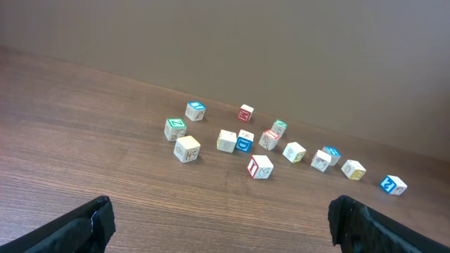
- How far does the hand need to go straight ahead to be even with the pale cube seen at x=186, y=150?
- 24.0 cm
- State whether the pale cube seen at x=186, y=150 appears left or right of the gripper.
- left
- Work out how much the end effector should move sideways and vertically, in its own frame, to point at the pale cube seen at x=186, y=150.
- left 6.2 cm, down 12.2 cm
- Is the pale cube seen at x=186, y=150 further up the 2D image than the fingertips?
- yes
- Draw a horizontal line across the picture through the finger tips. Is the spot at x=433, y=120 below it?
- no
